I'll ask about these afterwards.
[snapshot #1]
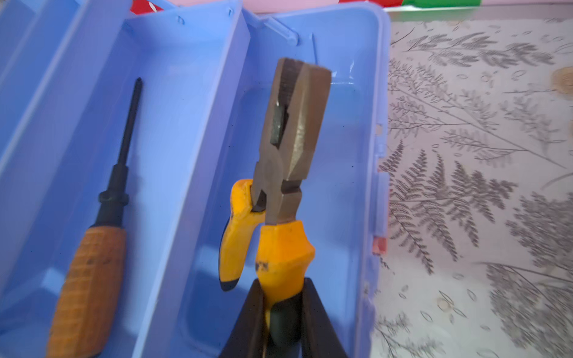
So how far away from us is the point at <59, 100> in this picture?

11.8 centimeters

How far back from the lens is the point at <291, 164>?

7.0 centimeters

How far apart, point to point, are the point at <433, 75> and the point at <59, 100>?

28.8 centimeters

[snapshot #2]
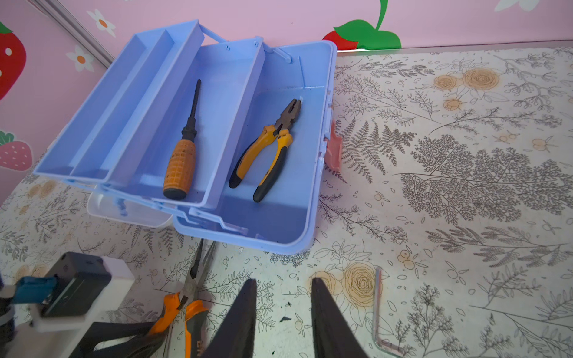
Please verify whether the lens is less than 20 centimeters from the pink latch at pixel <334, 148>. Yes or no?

No

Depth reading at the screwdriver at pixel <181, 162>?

21.2 centimeters

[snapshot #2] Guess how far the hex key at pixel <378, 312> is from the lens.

20.4 centimeters

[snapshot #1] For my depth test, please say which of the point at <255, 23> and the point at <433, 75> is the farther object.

The point at <433, 75>

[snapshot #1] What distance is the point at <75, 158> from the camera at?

14.2 centimeters

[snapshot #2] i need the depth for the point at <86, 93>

58.2 centimeters

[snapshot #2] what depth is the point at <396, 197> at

24.4 centimeters

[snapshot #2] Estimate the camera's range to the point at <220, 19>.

41.4 centimeters

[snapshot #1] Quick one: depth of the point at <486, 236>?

15.2 centimeters

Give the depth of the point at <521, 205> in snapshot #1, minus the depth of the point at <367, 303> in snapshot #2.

-5.7 centimeters

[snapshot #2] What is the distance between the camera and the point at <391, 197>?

24.5 centimeters

